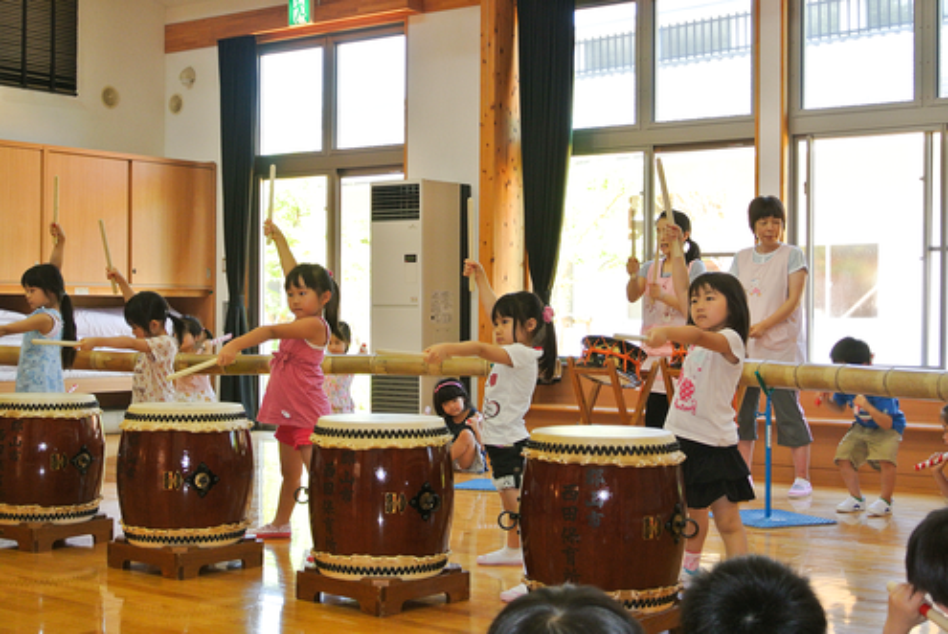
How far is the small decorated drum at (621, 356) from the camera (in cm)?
504.3
